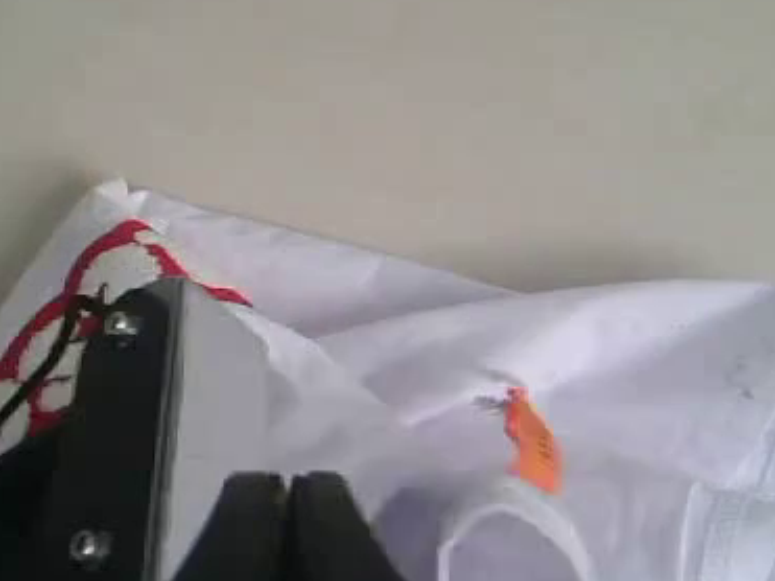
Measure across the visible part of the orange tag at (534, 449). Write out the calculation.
Actual size ≈ 3.9 cm
Opposite edges: (518, 388), (547, 493)
Size in the image = √((547 − 518)² + (493 − 388)²) = 109 px
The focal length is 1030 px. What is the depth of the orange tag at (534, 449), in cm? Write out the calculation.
Distance from the camera = focal length × actual size / size in the image = 1030 × 3.9 / 109 = 36.9 cm
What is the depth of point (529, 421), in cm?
37.9
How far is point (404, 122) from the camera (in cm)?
44.7
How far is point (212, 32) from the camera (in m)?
0.493
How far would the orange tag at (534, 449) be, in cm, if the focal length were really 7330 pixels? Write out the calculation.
Distance from the camera = focal length × actual size / size in the image = 7330 × 3.9 / 109 = 262.3 cm
